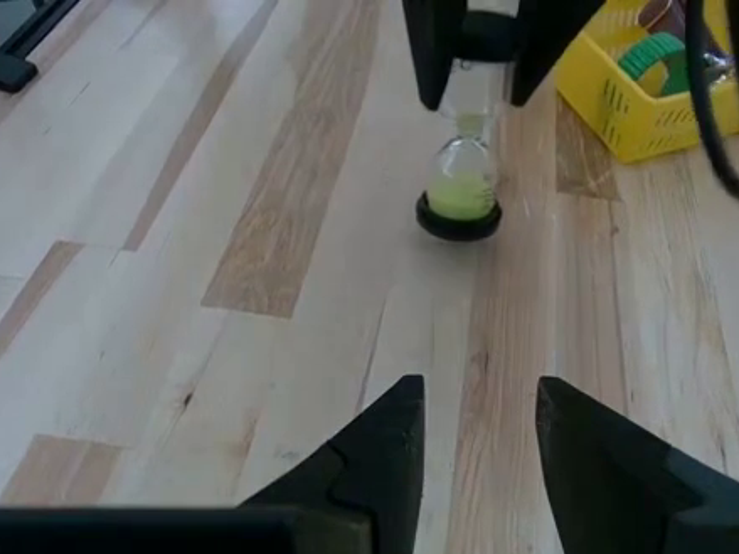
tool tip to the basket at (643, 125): 10.3 inches
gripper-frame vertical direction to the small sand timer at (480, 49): up
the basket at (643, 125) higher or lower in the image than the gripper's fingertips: higher
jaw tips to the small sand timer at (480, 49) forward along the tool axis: 5.7 inches
